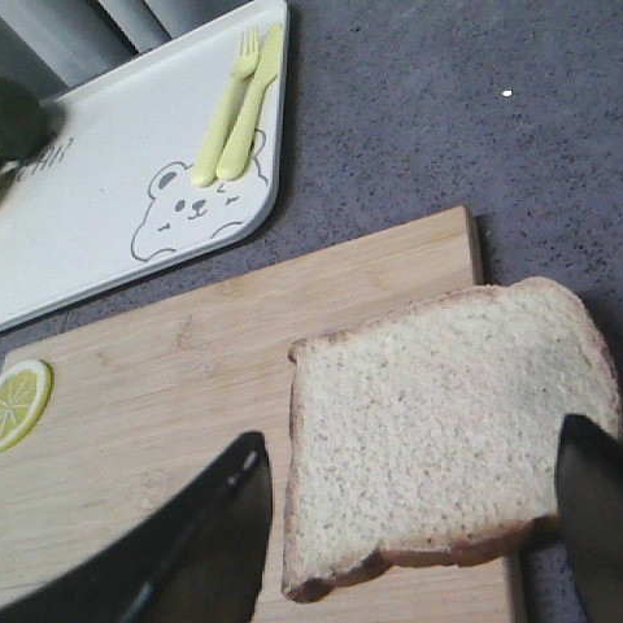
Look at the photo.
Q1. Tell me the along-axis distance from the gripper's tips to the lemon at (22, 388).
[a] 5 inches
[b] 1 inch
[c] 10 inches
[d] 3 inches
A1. [c]

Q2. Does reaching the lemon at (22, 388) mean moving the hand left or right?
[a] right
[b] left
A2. [b]

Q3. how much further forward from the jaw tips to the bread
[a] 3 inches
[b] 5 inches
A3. [b]

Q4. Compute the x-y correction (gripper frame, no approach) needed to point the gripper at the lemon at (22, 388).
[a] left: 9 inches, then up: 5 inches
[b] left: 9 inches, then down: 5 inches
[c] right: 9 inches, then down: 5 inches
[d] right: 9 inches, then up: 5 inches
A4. [b]

